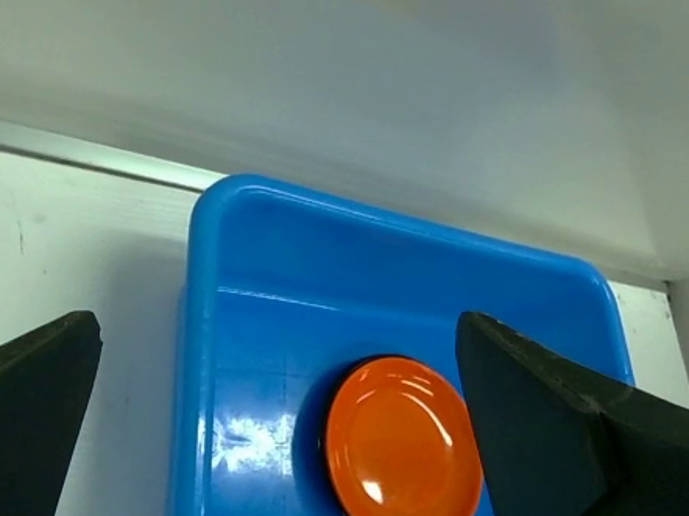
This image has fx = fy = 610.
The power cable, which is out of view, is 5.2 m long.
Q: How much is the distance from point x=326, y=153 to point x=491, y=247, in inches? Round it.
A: Approx. 6 inches.
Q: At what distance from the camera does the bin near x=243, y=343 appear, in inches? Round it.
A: Approx. 19 inches.
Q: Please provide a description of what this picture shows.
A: The picture shows a glossy orange dish with a dark edge inside a blue plastic bin on a white surface, with the dark fingers of a gripper visible at the left and right.
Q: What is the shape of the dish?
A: The dish is round.
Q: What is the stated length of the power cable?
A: 5.2 m
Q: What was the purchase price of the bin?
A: The photo cannot show that.
